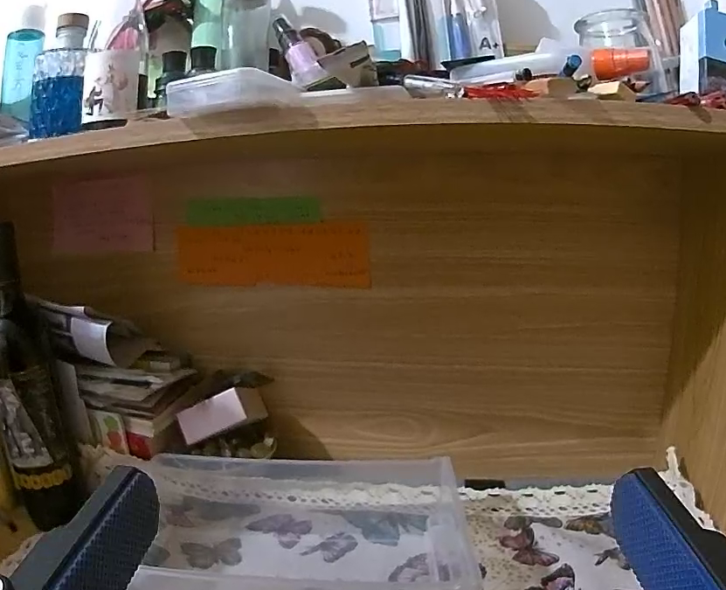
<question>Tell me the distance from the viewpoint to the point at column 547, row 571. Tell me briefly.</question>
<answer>373 mm.</answer>
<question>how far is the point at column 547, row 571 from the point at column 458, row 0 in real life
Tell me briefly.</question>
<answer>About 502 mm.</answer>
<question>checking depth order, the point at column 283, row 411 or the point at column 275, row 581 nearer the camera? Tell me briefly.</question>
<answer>The point at column 275, row 581 is closer.</answer>
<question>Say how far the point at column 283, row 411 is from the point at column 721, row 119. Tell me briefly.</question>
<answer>I get 494 mm.</answer>
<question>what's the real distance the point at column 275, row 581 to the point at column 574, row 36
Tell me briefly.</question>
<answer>My estimate is 547 mm.</answer>
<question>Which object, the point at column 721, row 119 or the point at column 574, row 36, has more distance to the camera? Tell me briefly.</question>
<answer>The point at column 574, row 36 lies farther out.</answer>
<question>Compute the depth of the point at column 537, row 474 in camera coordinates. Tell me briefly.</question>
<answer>542 mm from the camera.</answer>
